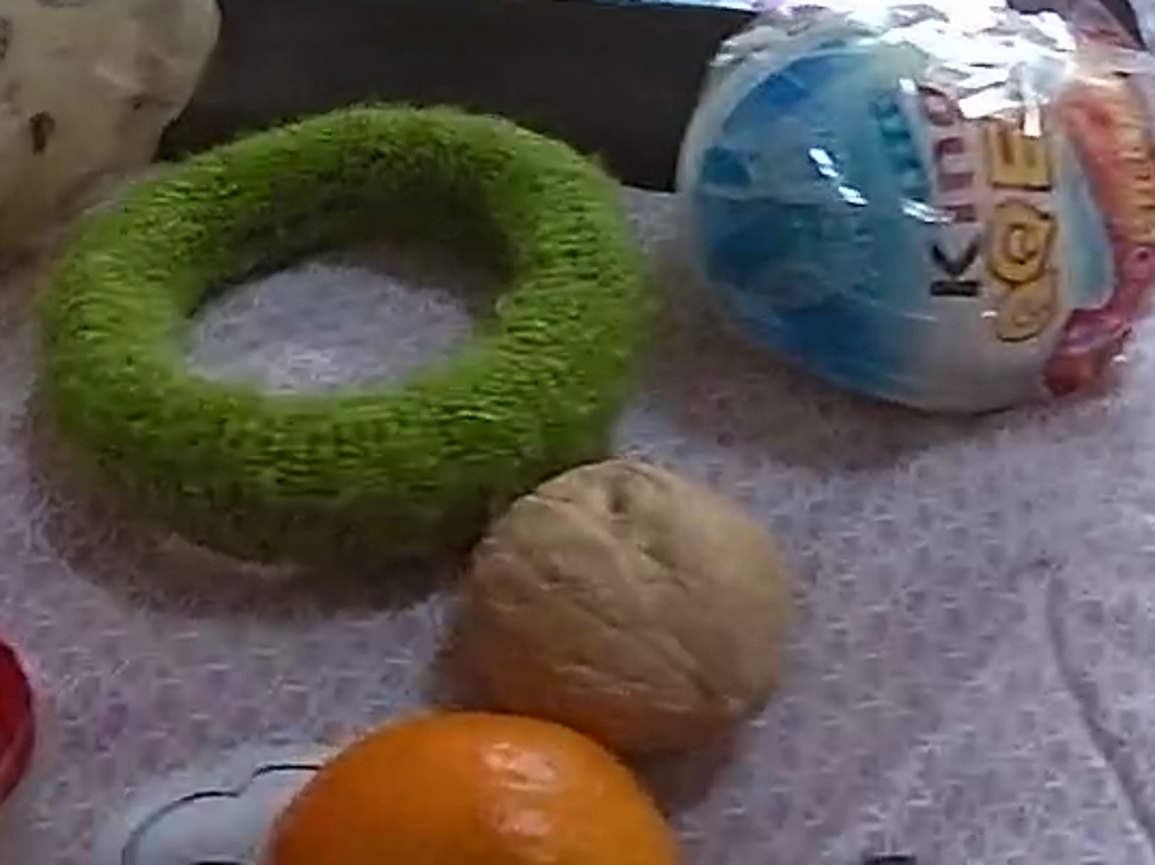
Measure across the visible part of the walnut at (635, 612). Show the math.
Real size ≈ 3.2 cm
Endpoints: (469, 554), (781, 664)
Apparent size = √((781 - 469)² + (664 - 554)²) = 331 px
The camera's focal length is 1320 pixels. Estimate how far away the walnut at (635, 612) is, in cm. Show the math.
Depth = focal length × real size / apparent size = 1320 × 3.2 / 331 = 12.8 cm
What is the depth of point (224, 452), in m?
0.132
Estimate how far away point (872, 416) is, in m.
0.169
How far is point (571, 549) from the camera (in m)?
0.125
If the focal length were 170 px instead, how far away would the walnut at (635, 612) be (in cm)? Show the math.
Depth = focal length × real size / apparent size = 170 × 3.2 / 331 = 1.6 cm
